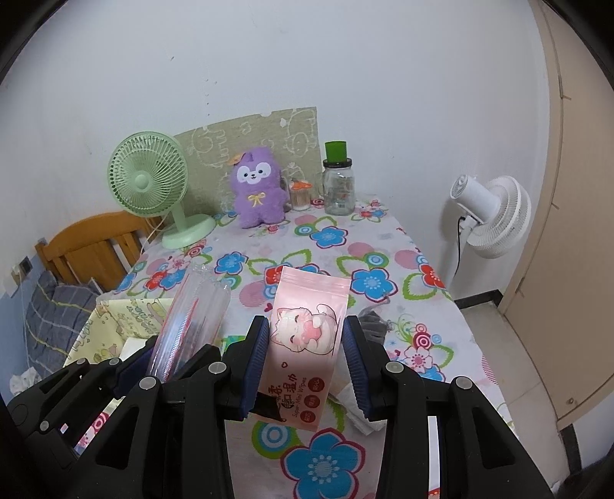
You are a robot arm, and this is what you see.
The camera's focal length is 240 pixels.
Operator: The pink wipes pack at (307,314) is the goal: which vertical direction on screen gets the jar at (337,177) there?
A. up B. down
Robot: B
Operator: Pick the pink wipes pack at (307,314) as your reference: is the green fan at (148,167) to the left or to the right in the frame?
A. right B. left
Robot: B
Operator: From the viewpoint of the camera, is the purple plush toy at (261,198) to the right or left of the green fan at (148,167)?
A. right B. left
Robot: A
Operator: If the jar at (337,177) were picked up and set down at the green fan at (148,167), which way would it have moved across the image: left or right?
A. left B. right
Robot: A
